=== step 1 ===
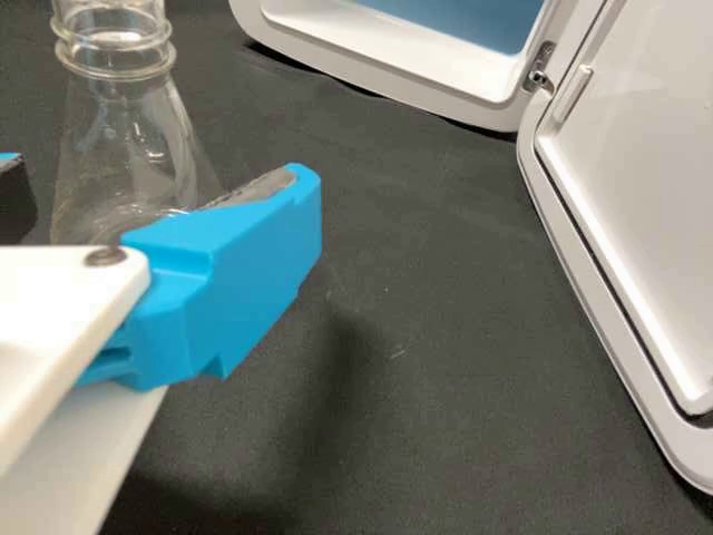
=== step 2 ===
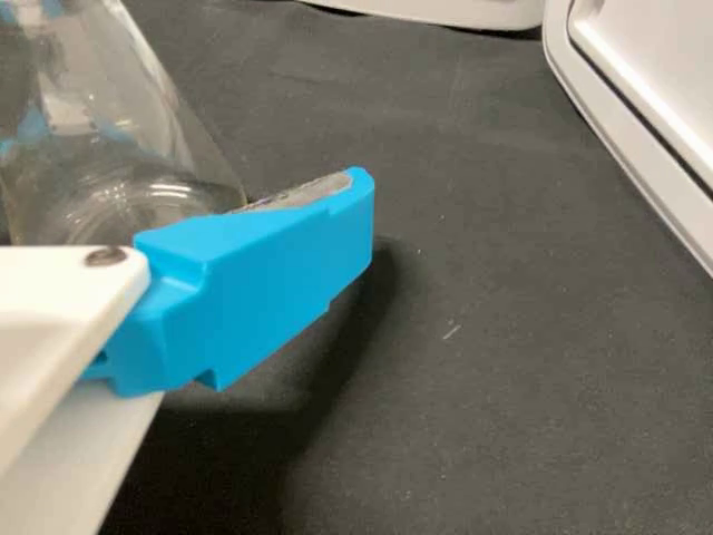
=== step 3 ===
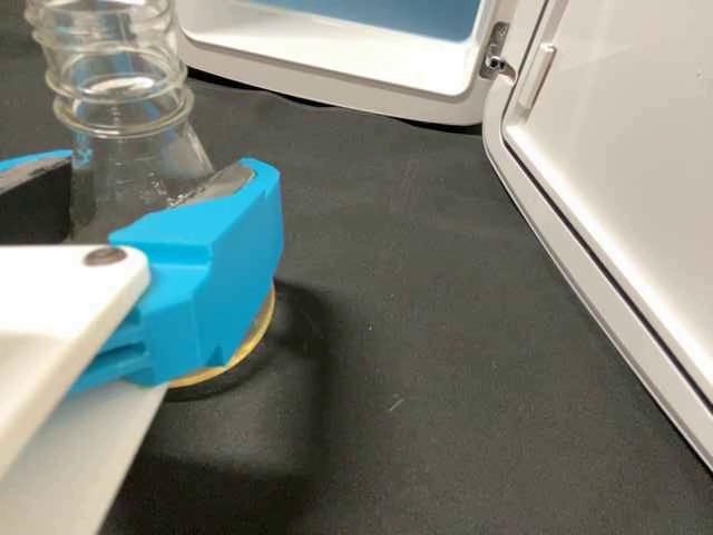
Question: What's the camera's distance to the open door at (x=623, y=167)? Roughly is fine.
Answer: 22 cm

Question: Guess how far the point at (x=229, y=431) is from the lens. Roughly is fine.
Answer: 19 cm

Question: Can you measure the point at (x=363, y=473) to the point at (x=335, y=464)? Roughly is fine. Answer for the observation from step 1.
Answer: 1 cm

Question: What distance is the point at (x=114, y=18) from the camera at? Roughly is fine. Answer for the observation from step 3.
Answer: 11 cm

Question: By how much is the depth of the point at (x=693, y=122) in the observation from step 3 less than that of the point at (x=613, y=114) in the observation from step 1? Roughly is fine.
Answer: 8 cm

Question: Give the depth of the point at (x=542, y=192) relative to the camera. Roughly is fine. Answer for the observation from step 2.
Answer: 23 cm

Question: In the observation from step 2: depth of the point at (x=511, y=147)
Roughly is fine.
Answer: 25 cm

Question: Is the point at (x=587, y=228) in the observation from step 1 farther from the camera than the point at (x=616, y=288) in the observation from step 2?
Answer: Yes

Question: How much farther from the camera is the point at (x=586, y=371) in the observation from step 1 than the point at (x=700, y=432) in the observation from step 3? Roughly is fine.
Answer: 6 cm

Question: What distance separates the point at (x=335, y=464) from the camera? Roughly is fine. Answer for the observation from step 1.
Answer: 20 cm

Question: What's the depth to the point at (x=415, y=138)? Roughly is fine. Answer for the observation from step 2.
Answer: 25 cm

